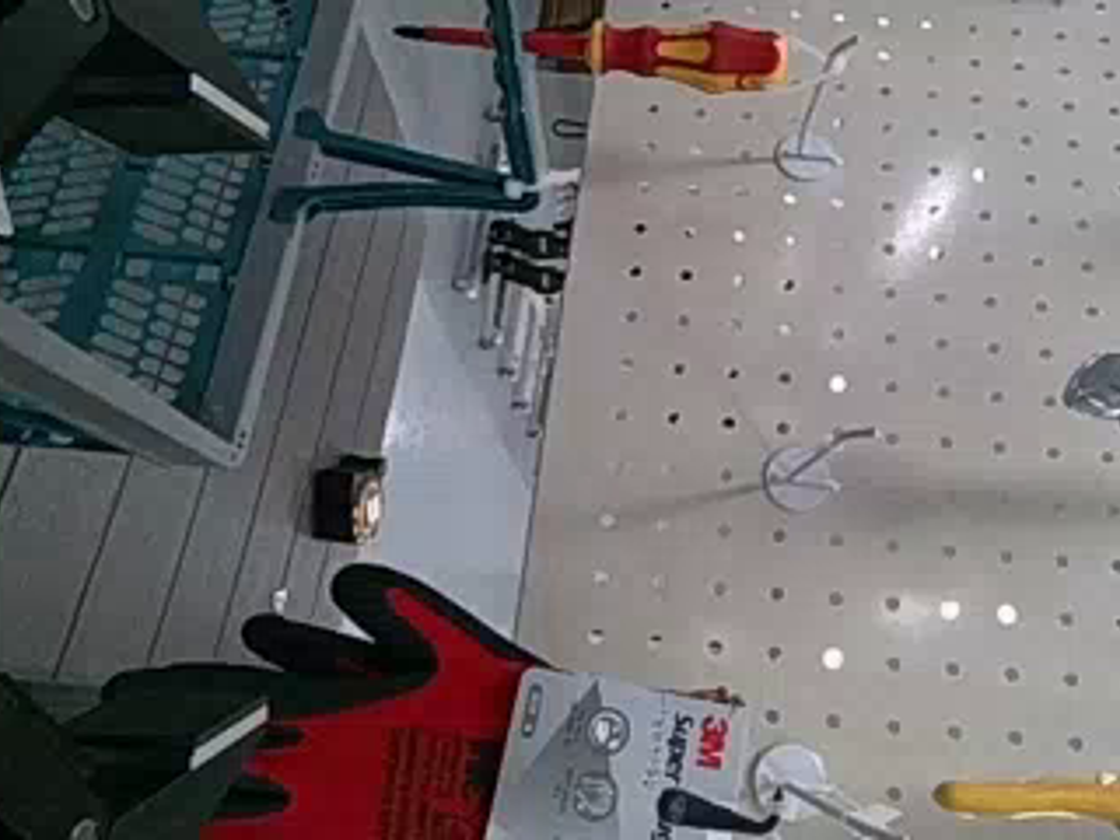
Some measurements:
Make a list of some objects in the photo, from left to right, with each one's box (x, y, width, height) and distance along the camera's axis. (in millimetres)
1. red black work glove: [105, 567, 437, 273]; 257 mm
2. small black box: [312, 455, 73, 91]; 760 mm
3. red yellow screwdriver: [396, 21, 392, 73]; 375 mm
4. white pegboard hook: [752, 742, 154, 98]; 346 mm
5. white pegboard hook: [763, 427, 115, 87]; 395 mm
6. white pegboard hook: [774, 35, 87, 147]; 459 mm

